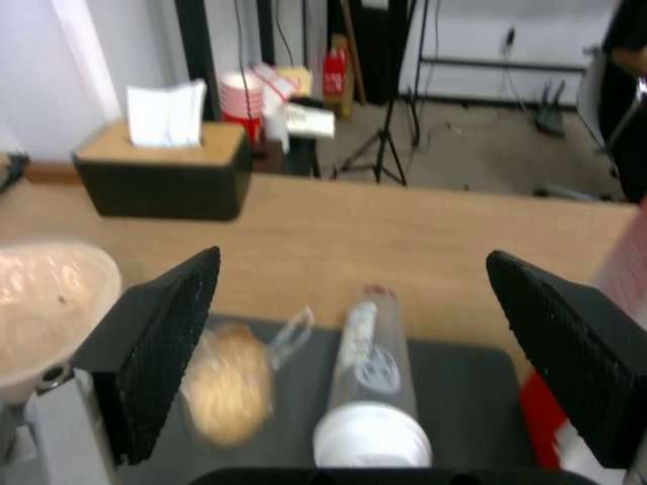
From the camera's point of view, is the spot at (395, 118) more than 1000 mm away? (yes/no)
yes

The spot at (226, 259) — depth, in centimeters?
45.5 cm

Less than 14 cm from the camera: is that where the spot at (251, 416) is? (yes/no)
no

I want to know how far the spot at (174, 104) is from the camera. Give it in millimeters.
499 mm

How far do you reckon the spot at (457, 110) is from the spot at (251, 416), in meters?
2.507 m

